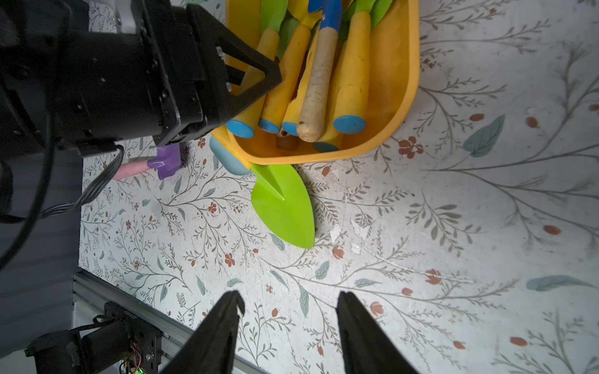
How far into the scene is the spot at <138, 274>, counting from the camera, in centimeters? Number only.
40.6
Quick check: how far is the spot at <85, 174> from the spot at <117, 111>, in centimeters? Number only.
60.0
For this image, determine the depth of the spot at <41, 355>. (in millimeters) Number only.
300
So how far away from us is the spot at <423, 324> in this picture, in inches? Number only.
7.1
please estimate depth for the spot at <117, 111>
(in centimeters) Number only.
12.7
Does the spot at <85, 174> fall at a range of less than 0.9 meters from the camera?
yes
